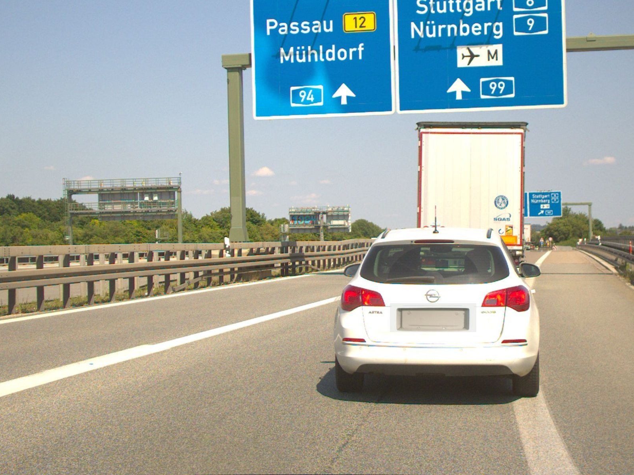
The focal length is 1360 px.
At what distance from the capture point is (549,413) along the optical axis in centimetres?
1111

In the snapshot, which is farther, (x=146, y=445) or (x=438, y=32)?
(x=438, y=32)

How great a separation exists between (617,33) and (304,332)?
25.2m

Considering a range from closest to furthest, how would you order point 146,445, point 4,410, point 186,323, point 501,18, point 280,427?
point 146,445, point 280,427, point 4,410, point 186,323, point 501,18

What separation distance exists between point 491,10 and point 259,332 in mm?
25299

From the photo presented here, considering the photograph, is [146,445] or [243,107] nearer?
[146,445]

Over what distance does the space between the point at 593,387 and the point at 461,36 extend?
30772 millimetres

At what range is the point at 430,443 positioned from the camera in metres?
9.60

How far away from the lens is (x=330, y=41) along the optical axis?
43352 mm

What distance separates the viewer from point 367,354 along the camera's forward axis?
10652 mm

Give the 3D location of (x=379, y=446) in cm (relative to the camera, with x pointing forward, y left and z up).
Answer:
(1024, -47, -156)

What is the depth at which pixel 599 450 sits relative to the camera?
30.8 feet

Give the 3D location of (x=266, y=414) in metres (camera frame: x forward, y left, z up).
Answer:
(11.03, 0.41, -1.43)

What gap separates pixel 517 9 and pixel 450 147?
1180 centimetres

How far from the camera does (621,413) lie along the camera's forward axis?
11.3 m

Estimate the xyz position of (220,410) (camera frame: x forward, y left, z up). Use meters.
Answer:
(11.07, 0.79, -1.40)

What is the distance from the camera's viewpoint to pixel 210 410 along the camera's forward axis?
1100cm

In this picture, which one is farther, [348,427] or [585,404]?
[585,404]

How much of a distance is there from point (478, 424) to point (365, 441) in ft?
3.97

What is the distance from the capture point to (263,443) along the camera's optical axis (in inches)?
369

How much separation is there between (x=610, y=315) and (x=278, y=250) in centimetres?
2265

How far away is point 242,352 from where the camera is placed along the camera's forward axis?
53.2ft

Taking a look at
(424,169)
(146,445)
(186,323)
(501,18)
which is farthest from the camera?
(501,18)
